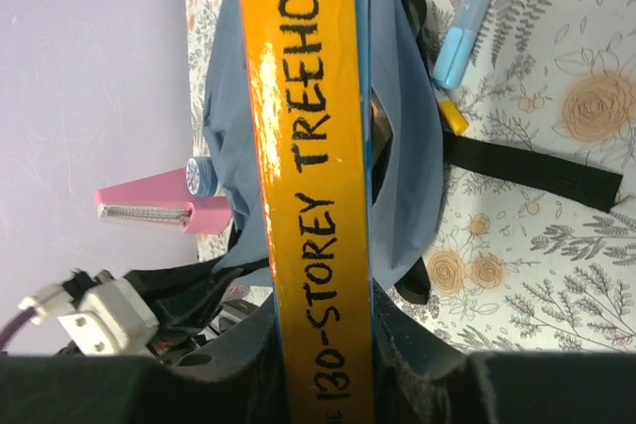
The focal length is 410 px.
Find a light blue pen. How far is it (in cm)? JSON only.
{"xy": [460, 38], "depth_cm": 31.5}
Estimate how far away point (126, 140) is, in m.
0.835
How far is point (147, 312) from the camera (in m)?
0.264
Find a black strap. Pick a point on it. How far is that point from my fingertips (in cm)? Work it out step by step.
Where the fingertips would meet: at (331, 280), depth ≈ 14.9 cm
Black strap: at (585, 183), depth ≈ 27.0 cm
Forward = object depth − fingertip depth = 27.0 − 14.9 = 12.1 cm
Right of the fingertips ≈ 17.0 cm
Down from the fingertips ≈ -5.0 cm
Straight-line distance = √(forward² + right² + down²) = √(12.1² + 17.0² + (-5.0)²) = 21.5 cm
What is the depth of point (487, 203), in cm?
32.9
